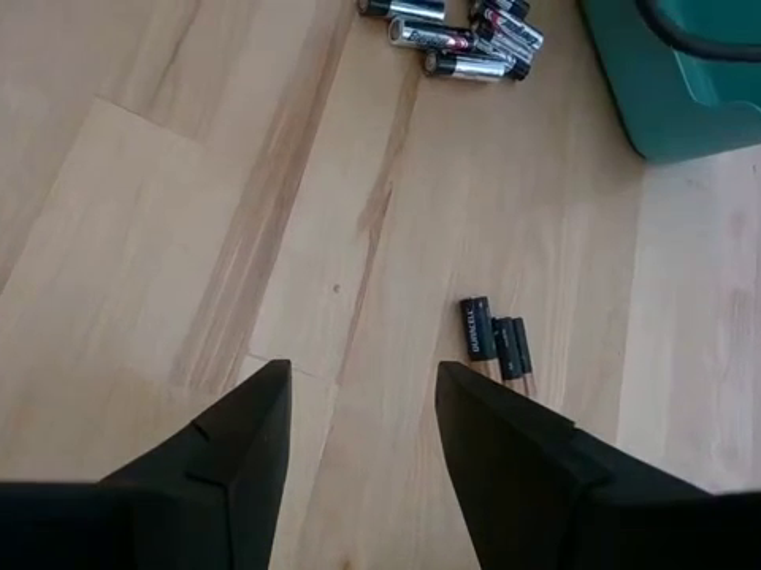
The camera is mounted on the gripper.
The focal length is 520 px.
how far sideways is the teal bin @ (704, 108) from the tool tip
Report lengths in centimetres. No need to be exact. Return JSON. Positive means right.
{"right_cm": 22}
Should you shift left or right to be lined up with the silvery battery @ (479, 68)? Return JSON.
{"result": "right"}
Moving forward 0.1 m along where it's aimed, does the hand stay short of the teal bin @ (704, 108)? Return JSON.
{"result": true}
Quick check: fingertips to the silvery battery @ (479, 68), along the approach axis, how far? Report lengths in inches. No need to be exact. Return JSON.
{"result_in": 9}
